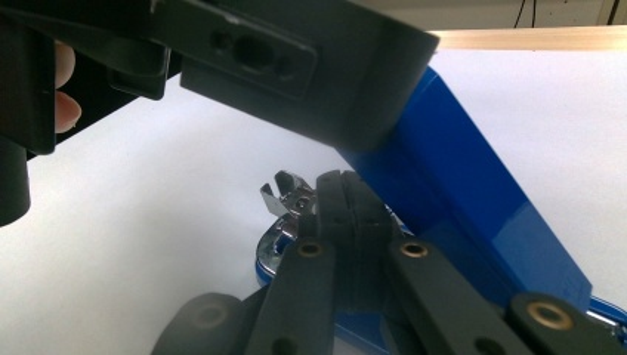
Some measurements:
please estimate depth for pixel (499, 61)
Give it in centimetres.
~24.3 cm
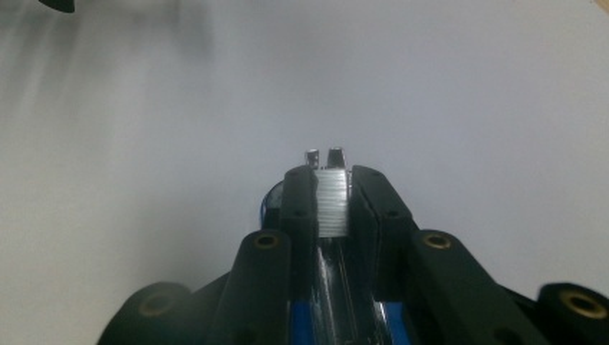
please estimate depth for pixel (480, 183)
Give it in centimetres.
~15.5 cm
